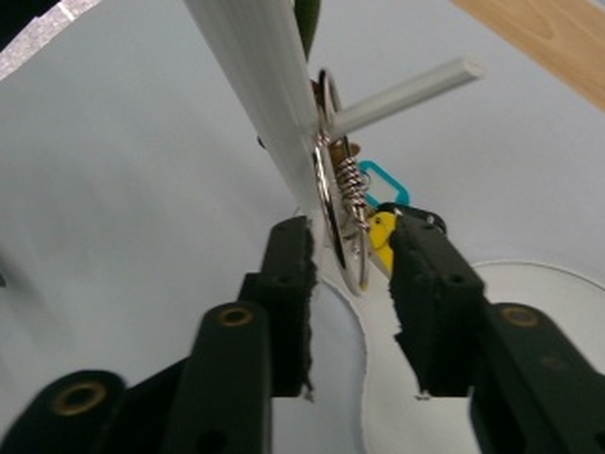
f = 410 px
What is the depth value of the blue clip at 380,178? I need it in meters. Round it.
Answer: Roughly 0.27 meters from the viewpoint.
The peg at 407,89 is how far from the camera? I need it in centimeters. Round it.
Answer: Estimated at 11 centimeters.
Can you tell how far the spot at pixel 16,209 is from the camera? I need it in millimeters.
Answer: Maybe 317 millimeters.
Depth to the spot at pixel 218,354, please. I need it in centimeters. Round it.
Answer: Roughly 6 centimeters.
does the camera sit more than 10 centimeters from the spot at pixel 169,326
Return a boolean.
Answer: True
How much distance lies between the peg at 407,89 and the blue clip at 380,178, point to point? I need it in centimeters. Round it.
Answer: Best guess: 16 centimeters.
